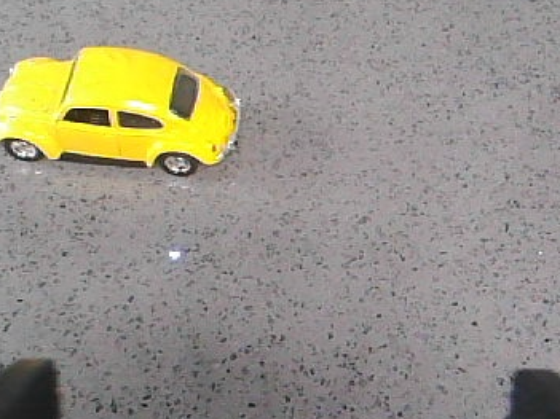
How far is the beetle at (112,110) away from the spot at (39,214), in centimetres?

Looks like 6 centimetres.

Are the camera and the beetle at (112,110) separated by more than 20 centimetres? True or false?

true

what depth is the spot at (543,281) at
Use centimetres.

It's 32 centimetres away.

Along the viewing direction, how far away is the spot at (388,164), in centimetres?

The spot at (388,164) sits about 36 centimetres away.

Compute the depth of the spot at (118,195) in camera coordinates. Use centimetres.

Estimated at 35 centimetres.

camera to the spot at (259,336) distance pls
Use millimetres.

Somewhere near 308 millimetres.

